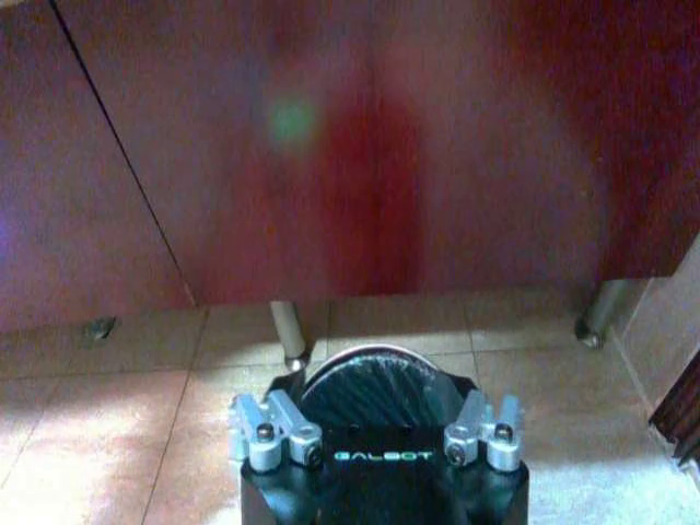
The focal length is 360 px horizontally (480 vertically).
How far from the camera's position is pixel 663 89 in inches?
15.68

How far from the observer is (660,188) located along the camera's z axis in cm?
47.0
